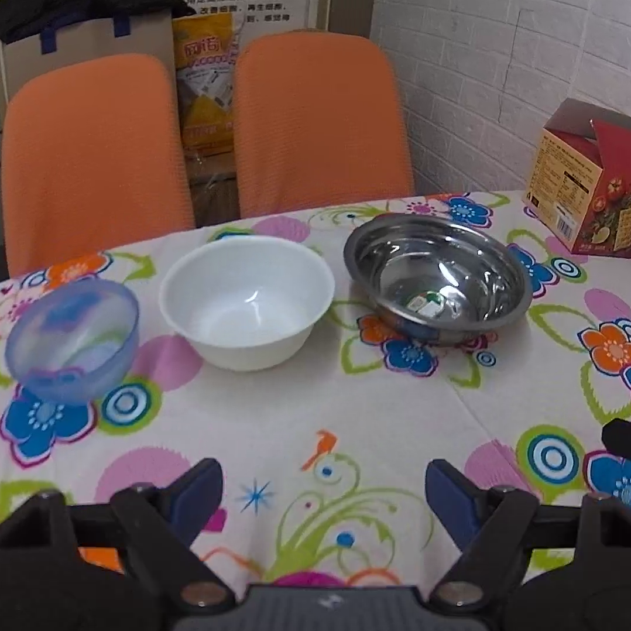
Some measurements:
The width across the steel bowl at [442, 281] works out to 0.138 meters.
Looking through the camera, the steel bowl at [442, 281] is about 0.350 meters away.
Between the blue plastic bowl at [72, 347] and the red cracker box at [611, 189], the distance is 0.530 meters.
